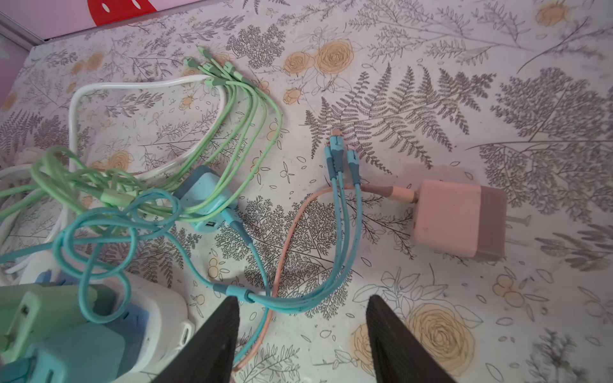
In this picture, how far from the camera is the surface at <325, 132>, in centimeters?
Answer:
20.2
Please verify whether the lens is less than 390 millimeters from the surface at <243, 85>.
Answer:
yes
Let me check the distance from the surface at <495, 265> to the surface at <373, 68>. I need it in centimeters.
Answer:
17.9
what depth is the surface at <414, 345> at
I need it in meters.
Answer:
0.068
